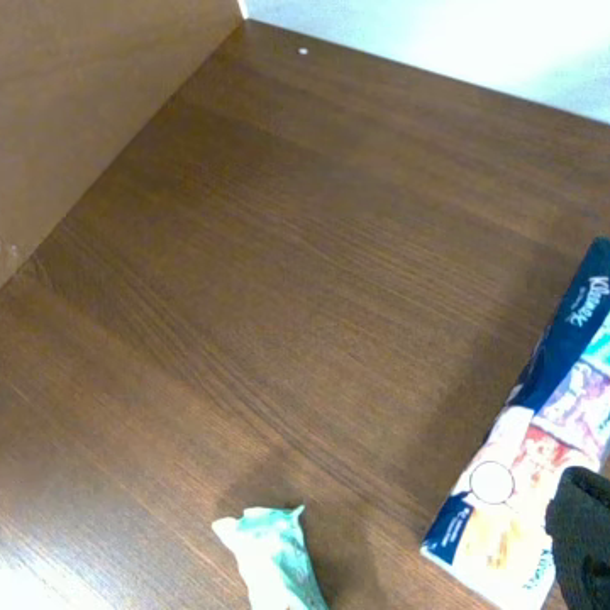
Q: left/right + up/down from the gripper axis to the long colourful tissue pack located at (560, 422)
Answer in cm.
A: Right: 18.0 centimetres, then down: 15.2 centimetres
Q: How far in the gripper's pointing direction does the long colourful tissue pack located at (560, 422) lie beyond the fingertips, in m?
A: 0.217 metres
